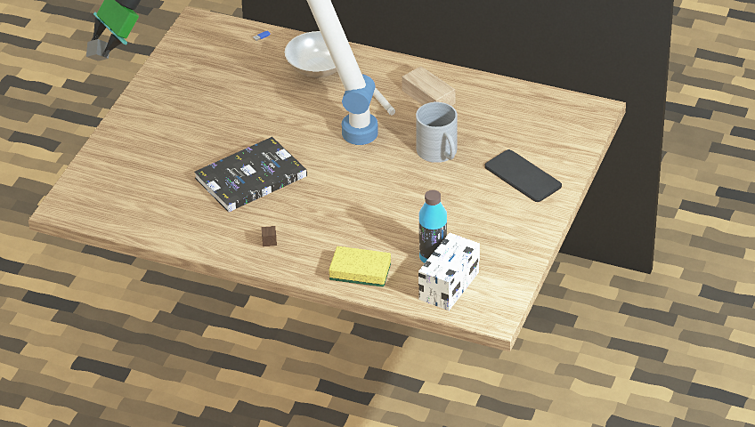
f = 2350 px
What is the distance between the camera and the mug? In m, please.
4.67 metres from the camera.
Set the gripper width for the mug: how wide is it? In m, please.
0.08 metres
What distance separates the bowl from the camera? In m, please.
Around 4.98 metres.
